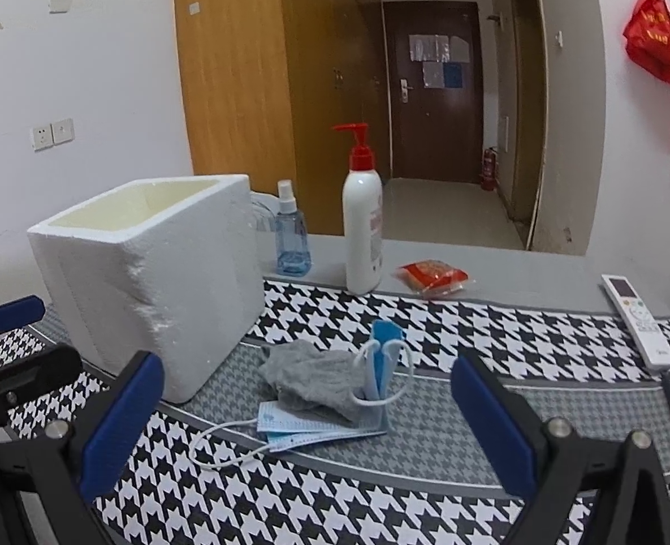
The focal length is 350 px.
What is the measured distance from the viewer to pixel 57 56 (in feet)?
2.462

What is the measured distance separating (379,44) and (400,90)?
22.86 inches

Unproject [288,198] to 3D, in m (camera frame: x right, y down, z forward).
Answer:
(-0.060, -0.095, 0.434)

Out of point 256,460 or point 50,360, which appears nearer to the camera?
point 50,360

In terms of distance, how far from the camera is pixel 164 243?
229 mm

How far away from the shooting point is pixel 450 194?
10.645 ft

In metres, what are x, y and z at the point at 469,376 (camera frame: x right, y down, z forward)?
(0.042, 0.032, 0.098)

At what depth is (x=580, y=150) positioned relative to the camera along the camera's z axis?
1149 mm

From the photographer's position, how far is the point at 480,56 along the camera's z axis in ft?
9.480

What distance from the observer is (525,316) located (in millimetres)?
360

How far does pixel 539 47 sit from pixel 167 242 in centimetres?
283.0

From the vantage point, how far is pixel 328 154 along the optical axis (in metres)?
1.844

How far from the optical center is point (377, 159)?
3139 mm

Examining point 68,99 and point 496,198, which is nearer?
point 68,99

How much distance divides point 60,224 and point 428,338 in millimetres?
398

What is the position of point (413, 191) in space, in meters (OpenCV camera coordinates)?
(0.794, -0.809, 3.366)

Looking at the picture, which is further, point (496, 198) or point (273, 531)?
point (496, 198)

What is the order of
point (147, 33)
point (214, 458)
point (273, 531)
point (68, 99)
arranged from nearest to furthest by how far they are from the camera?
point (273, 531)
point (214, 458)
point (68, 99)
point (147, 33)

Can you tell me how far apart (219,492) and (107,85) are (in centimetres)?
145.9

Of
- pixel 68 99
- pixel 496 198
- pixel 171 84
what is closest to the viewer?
pixel 68 99

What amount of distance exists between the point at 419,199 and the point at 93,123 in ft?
9.083

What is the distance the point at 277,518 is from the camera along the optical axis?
0.185m

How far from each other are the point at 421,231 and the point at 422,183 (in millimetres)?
1337
